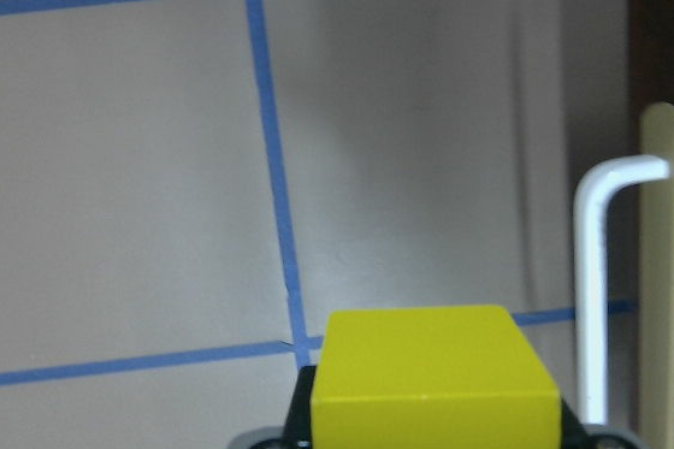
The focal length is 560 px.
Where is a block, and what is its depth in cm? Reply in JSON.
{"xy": [437, 394], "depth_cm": 11.2}
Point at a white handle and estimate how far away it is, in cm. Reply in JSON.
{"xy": [608, 177], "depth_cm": 21.3}
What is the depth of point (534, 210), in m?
0.376
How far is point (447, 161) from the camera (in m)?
0.365
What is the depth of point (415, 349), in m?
0.130
